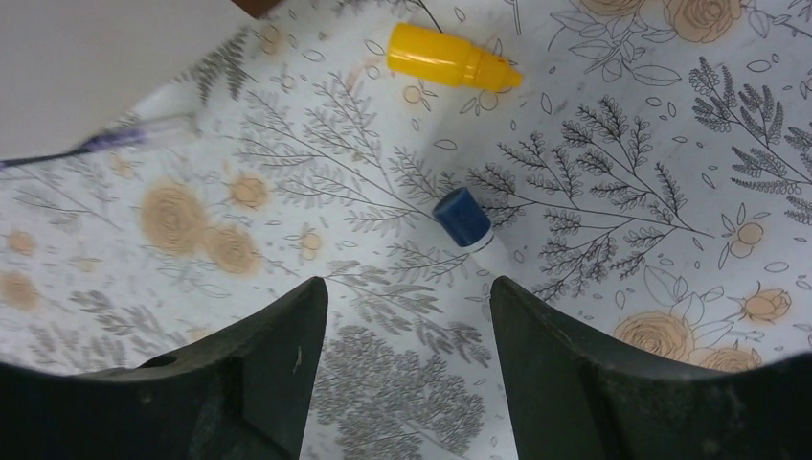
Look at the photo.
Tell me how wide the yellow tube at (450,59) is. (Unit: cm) Roughly 2.0 cm.
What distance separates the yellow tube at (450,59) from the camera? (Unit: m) Roughly 0.179 m.
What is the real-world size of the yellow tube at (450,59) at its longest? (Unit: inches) Roughly 2.4 in.
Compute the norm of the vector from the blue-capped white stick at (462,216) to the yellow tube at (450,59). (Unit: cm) Roughly 7.0 cm.
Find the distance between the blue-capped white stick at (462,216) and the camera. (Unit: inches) Roughly 7.7 in.
